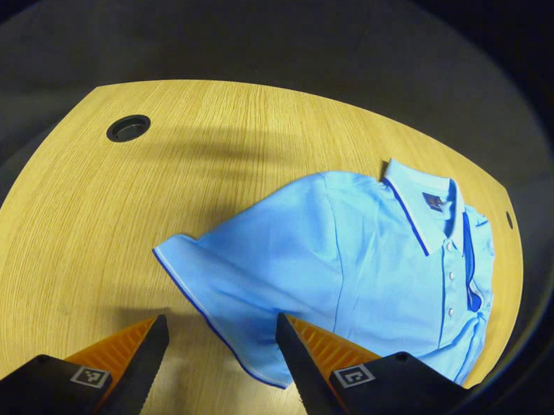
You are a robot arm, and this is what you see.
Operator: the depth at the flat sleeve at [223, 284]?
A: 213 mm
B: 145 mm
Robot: B
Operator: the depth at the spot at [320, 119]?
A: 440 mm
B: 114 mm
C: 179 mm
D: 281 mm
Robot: D
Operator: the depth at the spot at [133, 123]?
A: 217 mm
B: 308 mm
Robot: A
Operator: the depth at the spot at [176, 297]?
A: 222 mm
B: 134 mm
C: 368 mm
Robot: B
